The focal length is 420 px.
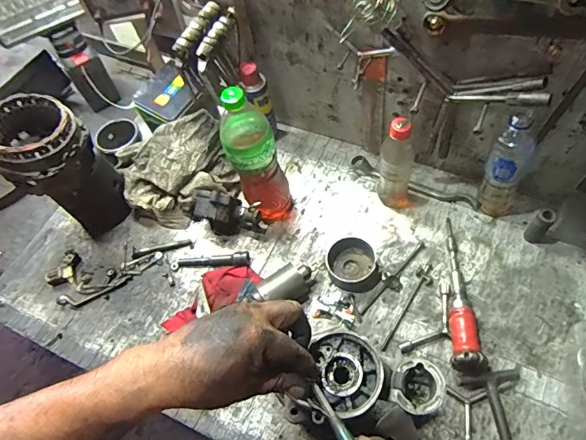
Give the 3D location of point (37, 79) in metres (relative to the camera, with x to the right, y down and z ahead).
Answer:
(-0.585, -0.320, 1.001)

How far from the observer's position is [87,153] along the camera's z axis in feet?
2.380

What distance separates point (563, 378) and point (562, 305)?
0.116 meters

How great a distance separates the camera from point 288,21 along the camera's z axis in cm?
68.0

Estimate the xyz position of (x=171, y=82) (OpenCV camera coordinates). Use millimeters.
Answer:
(-237, -269, 841)

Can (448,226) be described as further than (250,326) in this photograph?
Yes

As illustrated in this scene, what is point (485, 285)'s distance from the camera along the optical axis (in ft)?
2.197

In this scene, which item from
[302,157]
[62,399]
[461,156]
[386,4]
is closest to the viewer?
[62,399]

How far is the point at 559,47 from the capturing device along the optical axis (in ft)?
1.620

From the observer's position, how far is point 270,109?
32.55 inches

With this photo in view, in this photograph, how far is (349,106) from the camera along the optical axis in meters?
0.773

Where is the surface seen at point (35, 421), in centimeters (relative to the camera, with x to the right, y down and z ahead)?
(-21.1, 16.5, 34.9)

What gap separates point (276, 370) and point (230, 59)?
56.6cm

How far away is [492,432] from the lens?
55.9 cm

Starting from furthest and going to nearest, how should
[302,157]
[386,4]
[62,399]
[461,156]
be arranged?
[302,157] → [461,156] → [386,4] → [62,399]

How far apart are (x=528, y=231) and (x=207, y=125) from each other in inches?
23.95

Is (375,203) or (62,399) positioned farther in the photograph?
(375,203)

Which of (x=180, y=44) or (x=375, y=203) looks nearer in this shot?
(x=180, y=44)

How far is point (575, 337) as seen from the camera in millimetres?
557

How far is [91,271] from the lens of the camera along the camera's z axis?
0.785 metres

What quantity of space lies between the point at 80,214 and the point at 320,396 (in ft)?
1.940

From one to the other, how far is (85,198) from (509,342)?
2.445 feet

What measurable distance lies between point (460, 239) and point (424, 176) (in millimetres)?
148
